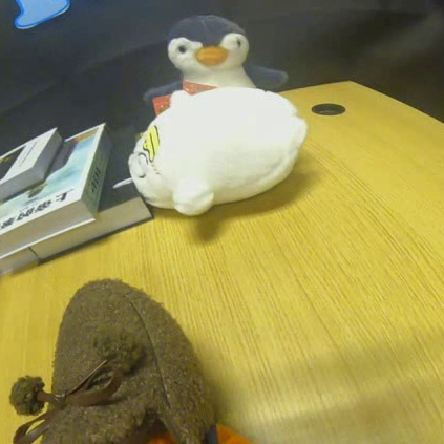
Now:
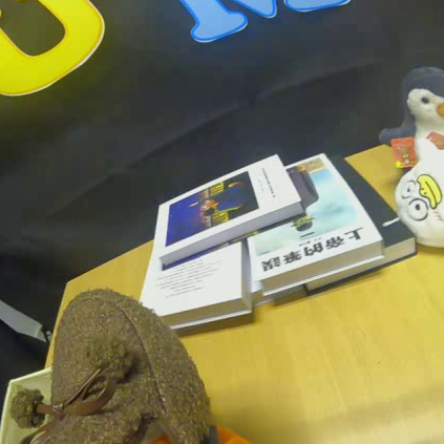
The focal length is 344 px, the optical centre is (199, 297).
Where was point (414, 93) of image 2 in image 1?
[172, 44]
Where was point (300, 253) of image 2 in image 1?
[15, 218]
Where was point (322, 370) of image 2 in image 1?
[14, 338]
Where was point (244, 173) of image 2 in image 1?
[23, 147]
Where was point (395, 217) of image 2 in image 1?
[127, 178]
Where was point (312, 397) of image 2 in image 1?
[0, 365]
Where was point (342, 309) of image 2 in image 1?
[53, 276]
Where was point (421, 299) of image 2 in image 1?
[130, 266]
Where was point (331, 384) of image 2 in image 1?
[16, 354]
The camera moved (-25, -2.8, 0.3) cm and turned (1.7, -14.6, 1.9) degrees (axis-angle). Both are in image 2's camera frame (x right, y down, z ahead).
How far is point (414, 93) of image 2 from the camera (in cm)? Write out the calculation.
Match in image 1: (172, 44)
Lens distortion: too large to triangulate
Depth by eye ≈ 31.8 cm
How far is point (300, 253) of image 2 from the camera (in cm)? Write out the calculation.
Match in image 1: (15, 218)
Lens distortion: too large to triangulate
Depth by eye ≈ 41.0 cm
